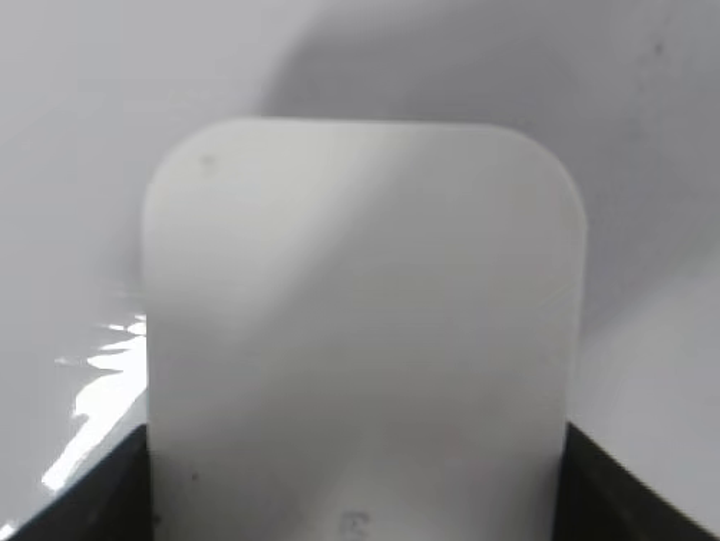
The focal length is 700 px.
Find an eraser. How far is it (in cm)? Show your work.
Position in the image: (360, 359)
Edges: (149, 403), (565, 403)
Apparent size = 565 - 149 = 416 px
Actual size ~ 6.0 cm
Distance from the camera = focal length * actual size / apparent size = 700 * 6.0 / 416 = 10.1 cm
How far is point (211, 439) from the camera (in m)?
0.102
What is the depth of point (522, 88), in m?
0.167
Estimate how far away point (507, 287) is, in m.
0.098
